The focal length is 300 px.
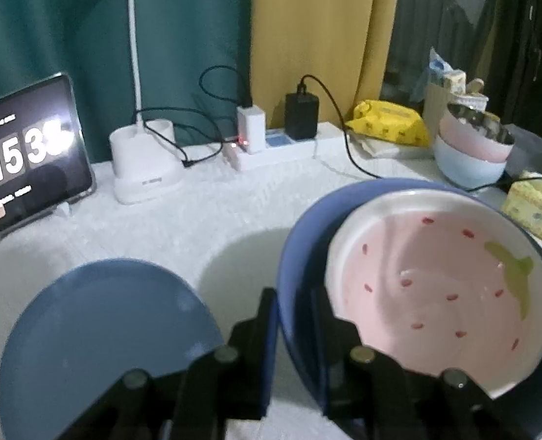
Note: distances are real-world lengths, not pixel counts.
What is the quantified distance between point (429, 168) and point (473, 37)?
1090mm

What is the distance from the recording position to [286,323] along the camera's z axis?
109 mm

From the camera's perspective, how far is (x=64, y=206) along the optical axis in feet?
1.065

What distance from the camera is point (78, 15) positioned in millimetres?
278

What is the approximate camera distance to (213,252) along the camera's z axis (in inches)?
11.63

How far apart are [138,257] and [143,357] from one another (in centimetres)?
12.0

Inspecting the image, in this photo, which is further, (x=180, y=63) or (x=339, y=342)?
(x=180, y=63)

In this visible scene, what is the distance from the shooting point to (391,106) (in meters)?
0.463

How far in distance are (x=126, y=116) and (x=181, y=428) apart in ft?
1.432

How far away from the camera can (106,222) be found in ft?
1.069

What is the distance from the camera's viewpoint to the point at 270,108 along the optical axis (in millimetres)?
455

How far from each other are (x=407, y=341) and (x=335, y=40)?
0.424 m

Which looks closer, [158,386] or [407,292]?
[158,386]

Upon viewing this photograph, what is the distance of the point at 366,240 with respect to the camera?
156mm

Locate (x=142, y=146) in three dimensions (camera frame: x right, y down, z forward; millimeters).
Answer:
(-171, -97, 364)

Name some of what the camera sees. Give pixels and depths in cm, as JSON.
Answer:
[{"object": "flat round blue plate", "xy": [100, 347], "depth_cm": 19.3}, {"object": "pink-and-white strawberry-print bowl", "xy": [438, 293], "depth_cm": 16.1}, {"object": "deep blue ceramic plate", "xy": [296, 259], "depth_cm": 13.2}]

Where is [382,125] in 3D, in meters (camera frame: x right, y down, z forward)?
(0.175, -0.152, 0.437)
